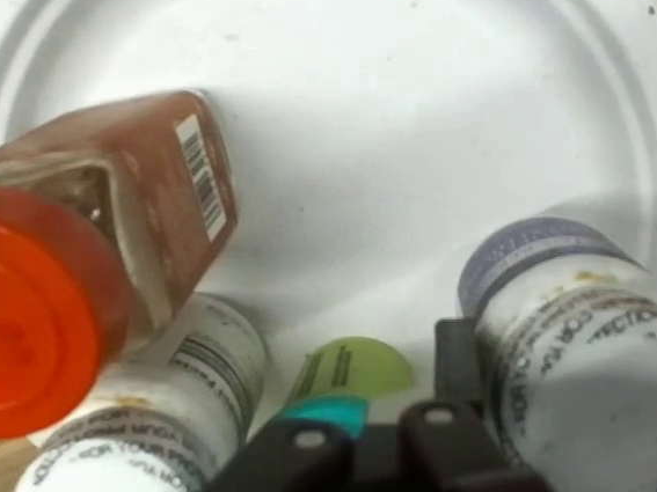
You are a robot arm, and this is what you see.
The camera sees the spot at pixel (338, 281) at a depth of 25.7 cm.
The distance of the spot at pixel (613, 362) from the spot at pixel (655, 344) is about 0.8 cm.
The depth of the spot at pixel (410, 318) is 25.8 cm.
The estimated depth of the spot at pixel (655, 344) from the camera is 13.6 cm.
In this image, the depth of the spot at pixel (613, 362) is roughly 13.7 cm.
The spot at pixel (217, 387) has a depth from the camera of 21.6 cm.
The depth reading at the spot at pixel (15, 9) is 22.3 cm.
